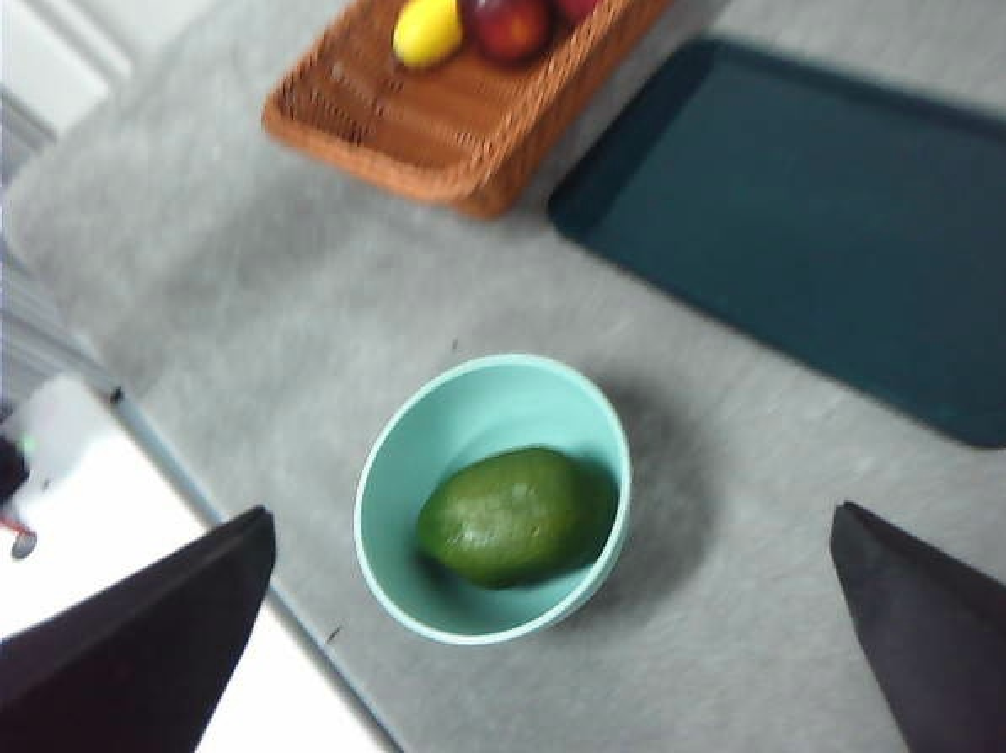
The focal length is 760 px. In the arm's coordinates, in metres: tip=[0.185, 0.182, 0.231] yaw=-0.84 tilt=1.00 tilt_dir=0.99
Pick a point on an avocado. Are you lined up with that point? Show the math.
Avocado: pixel (509, 516)
Spot straight below the gripper: (753, 712)
Offset right in the picture ≈ -0.077 m
Offset up in the picture ≈ 0.065 m
Picture right, in the arm's axes = (cos(yaw), sin(yaw)) = (cos(-0.84), sin(-0.84)) = (0.667, -0.745)
Picture up, in the arm's axes = (-sin(yaw), cos(yaw)) = (0.745, 0.667)
Move = offset right · picture right + offset up · picture up = -0.077 · (0.667, -0.745) + 0.065 · (0.745, 0.667) = (-0.003, 0.101) m
New position = tip + move = (0.185, 0.182) + (-0.003, 0.101) = (0.182, 0.283) m
Distance to move = √((-0.003)² + 0.101²) = 0.101 m
Lined up (within 0.02 m)? 0.101 ≥ 0.02, so no
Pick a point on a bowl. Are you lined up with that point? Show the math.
Bowl: pixel (406, 459)
Spot straight below the gripper: (753, 712)
Offset right in the picture ≈ -0.130 m
Offset up in the picture ≈ 0.101 m
Picture right, in the arm's axes = (cos(yaw), sin(yaw)) = (cos(-0.84), sin(-0.84)) = (0.667, -0.745)
Picture up, in the arm's axes = (-sin(yaw), cos(yaw)) = (0.745, 0.667)
Move = offset right · picture right + offset up · picture up = -0.130 · (0.667, -0.745) + 0.101 · (0.745, 0.667) = (-0.011, 0.164) m
New position = tip + move = (0.185, 0.182) + (-0.011, 0.164) = (0.174, 0.346) m
Distance to move = √((-0.011)² + 0.164²) = 0.164 m
Lined up (within 0.02 m)? 0.164 ≥ 0.02, so no
